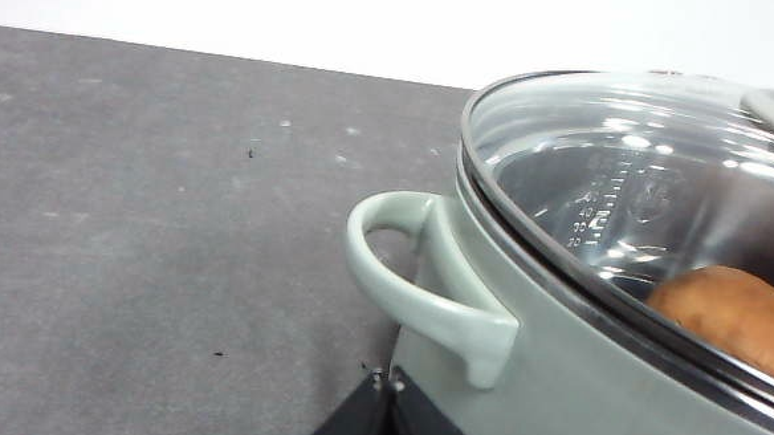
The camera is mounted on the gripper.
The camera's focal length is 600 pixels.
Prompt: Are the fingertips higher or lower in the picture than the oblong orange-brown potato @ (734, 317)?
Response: Lower

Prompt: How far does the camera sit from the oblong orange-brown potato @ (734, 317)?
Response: 24.9 cm

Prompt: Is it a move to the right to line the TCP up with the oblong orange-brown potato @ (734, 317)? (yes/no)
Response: Yes

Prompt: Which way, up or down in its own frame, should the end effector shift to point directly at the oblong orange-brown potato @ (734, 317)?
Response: Down

